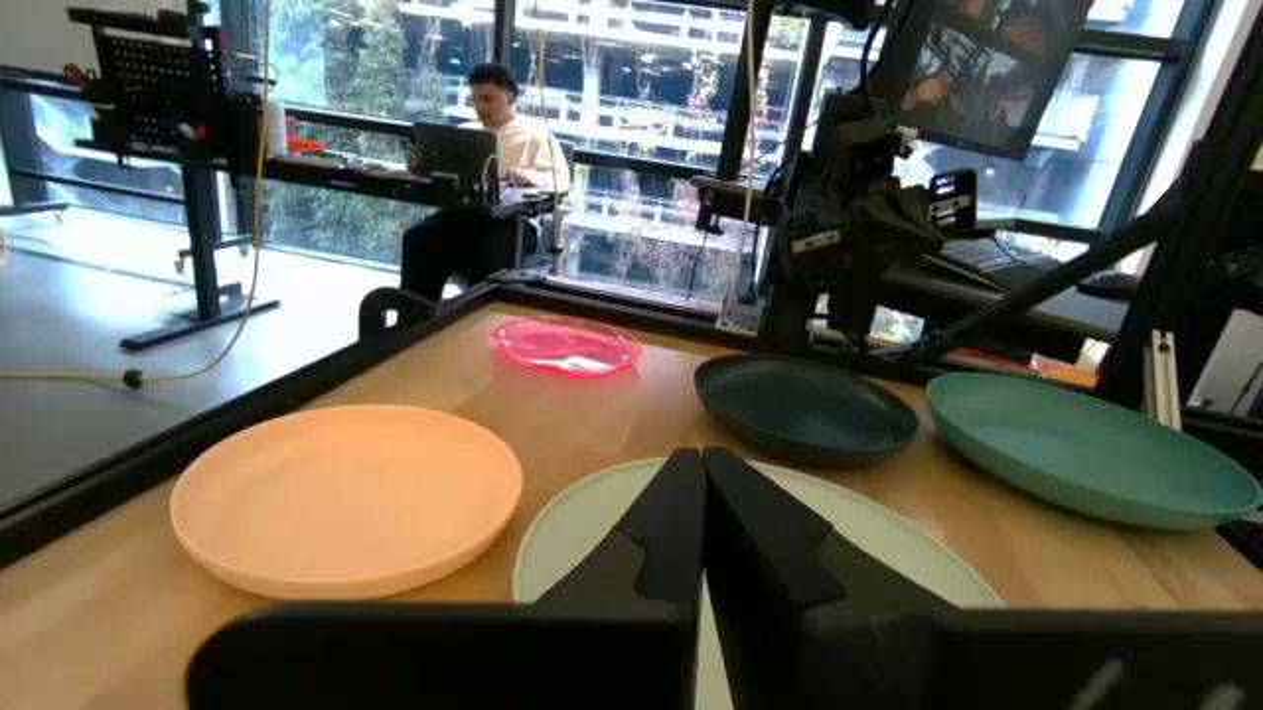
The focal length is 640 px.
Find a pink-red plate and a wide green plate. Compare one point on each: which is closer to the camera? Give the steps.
Pink-red plate: pixel (563, 346), depth: about 67.4 cm
Wide green plate: pixel (1076, 450), depth: about 60.0 cm
Comparison: 60.0 < 67.4
Closer to the camera: wide green plate
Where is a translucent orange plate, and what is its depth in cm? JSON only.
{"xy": [344, 501], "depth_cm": 38.7}
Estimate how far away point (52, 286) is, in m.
2.699
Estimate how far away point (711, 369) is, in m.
0.621
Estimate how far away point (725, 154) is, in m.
1.274
